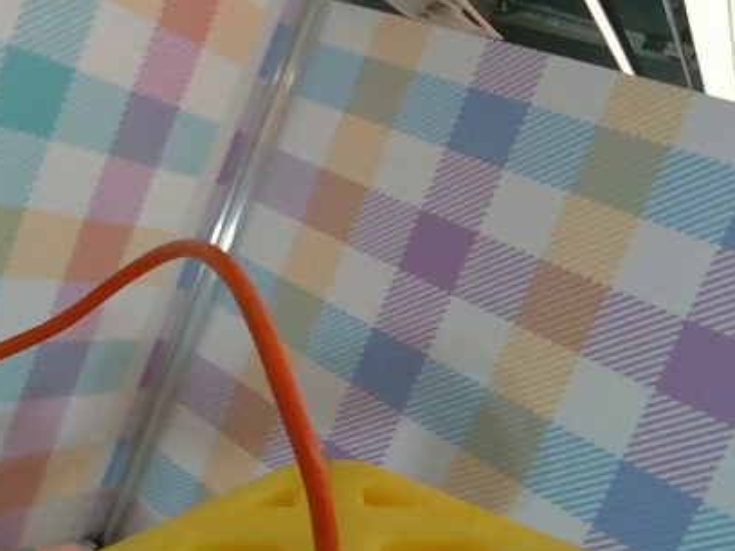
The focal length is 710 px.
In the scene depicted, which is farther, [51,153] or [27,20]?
[51,153]

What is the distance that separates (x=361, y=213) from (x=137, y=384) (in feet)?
1.475

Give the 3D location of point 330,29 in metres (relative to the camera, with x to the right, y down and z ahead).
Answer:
(-0.055, -0.368, 1.037)

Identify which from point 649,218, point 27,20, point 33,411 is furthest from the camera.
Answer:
point 33,411

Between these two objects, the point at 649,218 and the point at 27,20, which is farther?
the point at 649,218

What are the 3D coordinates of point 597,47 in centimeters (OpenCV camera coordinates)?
(157.6, -156.8, 485.6)

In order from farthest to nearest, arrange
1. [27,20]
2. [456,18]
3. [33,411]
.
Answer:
[456,18] → [33,411] → [27,20]

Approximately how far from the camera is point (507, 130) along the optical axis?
907mm

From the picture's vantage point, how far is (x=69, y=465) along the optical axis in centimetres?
105.0

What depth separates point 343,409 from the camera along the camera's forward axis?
100.6 cm

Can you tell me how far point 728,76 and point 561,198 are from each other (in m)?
3.648

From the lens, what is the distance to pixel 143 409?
1132mm

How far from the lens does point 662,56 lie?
469.9 centimetres

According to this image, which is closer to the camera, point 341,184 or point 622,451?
point 622,451

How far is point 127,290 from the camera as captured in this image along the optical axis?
100.2cm

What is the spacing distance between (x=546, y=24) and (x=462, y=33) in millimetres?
4439

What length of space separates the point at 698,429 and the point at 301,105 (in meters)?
0.677

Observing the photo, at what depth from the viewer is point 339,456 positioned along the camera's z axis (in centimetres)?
100.5

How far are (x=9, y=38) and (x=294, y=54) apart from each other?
0.440 m

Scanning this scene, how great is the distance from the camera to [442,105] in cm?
95.0

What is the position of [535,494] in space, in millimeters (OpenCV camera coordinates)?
(201, 261, 878)

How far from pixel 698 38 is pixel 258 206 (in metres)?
3.295

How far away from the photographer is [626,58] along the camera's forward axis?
4.118 metres
